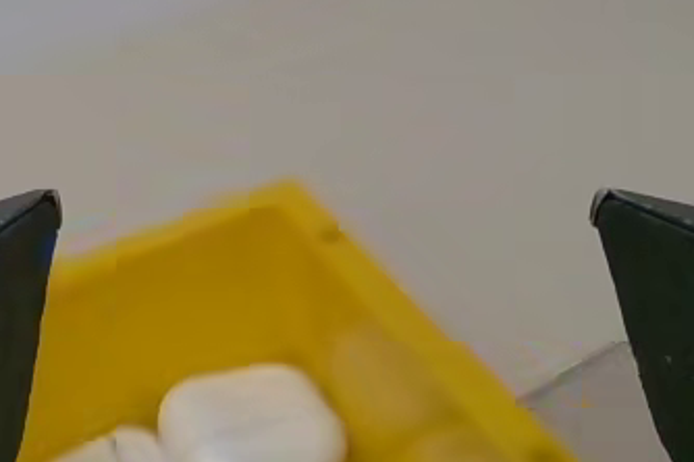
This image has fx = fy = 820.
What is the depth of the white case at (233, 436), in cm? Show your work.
True size ≈ 4.6 cm
Edge pixels: (170, 455), (329, 409)
Size in the image = √((329 - 170)² + (455 - 409)²) = 166 px
Distance from the camera = focal length × true size / size in the image = 820 × 4.6 / 166 = 22.7 cm
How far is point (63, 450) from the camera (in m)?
0.229
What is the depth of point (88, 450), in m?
0.225
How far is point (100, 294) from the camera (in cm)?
21.8
